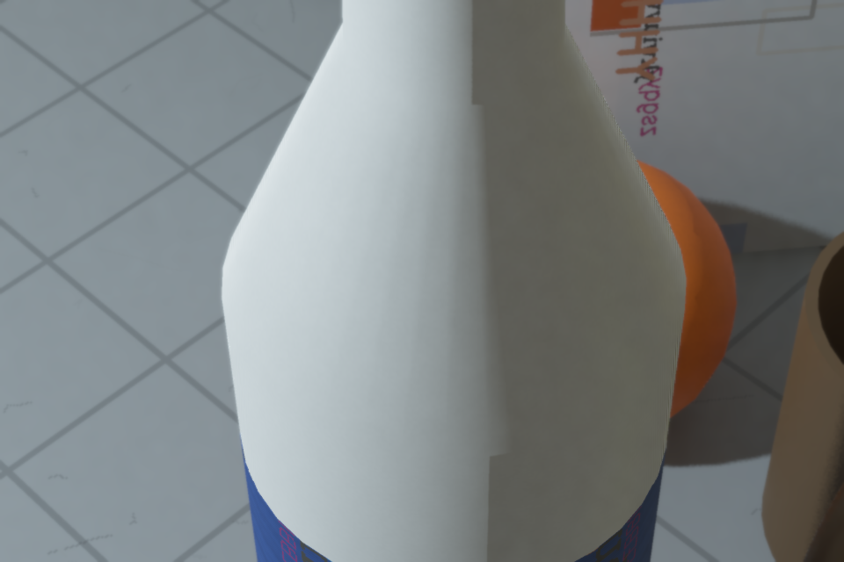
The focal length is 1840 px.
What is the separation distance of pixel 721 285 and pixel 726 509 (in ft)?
0.207

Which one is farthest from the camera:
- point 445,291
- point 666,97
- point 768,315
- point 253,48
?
point 253,48

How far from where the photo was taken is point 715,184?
53.7cm

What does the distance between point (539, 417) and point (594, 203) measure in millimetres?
33

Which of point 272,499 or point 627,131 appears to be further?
point 627,131

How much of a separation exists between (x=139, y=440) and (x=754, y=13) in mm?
205

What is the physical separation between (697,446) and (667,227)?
222 mm

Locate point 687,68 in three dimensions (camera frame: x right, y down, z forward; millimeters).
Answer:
(72, -58, 503)

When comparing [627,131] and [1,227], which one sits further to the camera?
[1,227]

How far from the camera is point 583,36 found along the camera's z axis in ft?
1.611

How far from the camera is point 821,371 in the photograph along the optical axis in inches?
16.80

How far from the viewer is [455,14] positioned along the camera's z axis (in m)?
0.243

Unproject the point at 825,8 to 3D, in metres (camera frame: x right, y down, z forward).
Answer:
(0.108, -0.073, 0.493)

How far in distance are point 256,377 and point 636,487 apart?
68 millimetres

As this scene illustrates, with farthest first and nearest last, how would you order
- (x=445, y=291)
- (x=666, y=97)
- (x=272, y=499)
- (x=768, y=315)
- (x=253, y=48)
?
1. (x=253, y=48)
2. (x=768, y=315)
3. (x=666, y=97)
4. (x=272, y=499)
5. (x=445, y=291)

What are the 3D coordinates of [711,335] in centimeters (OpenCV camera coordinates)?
(7.5, 1.4, 47.7)

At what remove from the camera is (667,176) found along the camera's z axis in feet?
1.617

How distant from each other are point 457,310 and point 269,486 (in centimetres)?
6.0

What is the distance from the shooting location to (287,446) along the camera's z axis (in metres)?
0.292

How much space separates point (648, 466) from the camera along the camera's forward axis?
0.308 m

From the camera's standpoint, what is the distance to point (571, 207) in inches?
10.52

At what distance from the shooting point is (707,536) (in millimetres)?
491
